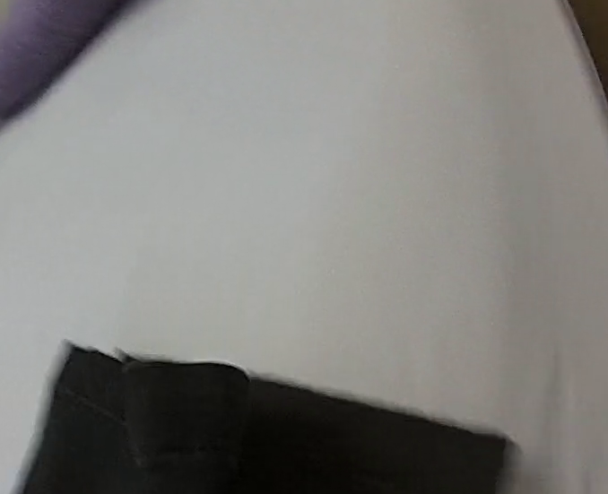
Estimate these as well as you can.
**Question:** For this photo, is point 488,117 or point 502,248 closer to the camera?
**Answer:** Point 502,248.

**Question:** how far is point 502,248 from point 336,40 in real life
Use millimeters.
**Answer:** 151 millimeters.

**Question:** How far are point 355,33 and point 315,80 from each other in millimeters?
**Answer:** 34 millimeters.

**Question:** Find the real distance, not the image one, between point 351,31 and point 471,134. Use millimeters.
**Answer:** 104 millimeters.

**Question:** Is it more than 100 millimeters from the camera to point 315,80? Write 1 for yes and 0 for no.
**Answer:** 1

